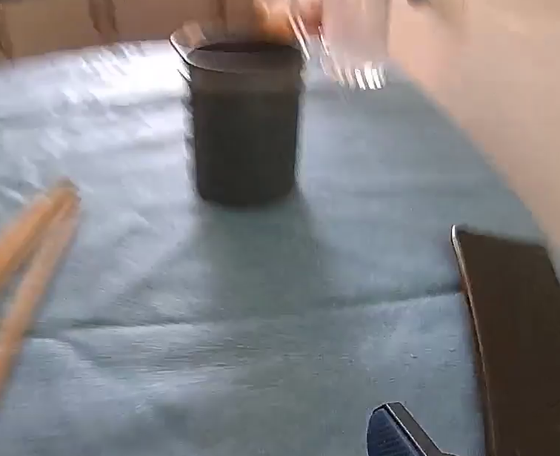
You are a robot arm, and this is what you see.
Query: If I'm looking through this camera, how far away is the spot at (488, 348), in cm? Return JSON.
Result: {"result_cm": 20.9}
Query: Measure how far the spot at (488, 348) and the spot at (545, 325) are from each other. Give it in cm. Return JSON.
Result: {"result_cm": 4.8}
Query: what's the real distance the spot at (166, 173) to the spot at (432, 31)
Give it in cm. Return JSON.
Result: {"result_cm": 56.3}
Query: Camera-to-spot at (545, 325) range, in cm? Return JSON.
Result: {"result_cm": 22.3}
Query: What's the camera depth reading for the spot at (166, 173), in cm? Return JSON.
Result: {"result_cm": 33.5}
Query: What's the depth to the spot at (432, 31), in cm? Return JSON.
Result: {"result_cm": 67.6}
